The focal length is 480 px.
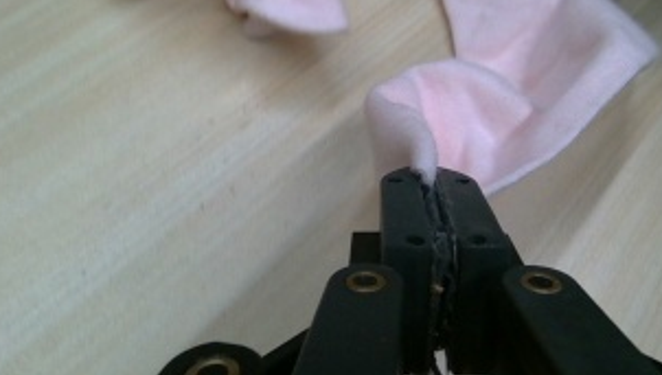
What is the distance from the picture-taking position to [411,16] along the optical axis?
0.590 ft

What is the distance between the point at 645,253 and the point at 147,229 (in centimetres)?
15.5

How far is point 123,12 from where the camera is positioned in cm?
16.8

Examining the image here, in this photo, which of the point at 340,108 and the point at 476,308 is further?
the point at 340,108

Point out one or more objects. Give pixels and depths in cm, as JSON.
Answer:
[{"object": "pink fabric", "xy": [489, 97], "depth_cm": 14.4}]

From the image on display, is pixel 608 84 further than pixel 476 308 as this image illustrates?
Yes

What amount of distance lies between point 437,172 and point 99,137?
0.10 m

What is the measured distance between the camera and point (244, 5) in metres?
0.15

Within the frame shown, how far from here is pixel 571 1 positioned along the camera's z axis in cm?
16.5

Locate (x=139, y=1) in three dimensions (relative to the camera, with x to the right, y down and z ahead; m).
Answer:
(-0.065, -0.064, 0.170)

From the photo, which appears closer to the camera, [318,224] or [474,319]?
[474,319]

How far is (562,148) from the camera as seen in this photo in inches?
5.60

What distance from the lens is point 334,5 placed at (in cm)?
14.6

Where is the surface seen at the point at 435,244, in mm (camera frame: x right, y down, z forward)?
(18, 10, 81)

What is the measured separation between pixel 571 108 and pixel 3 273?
0.553 feet

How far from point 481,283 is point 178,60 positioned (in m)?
0.13

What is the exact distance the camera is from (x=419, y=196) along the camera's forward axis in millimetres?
91

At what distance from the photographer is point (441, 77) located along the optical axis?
13.5cm
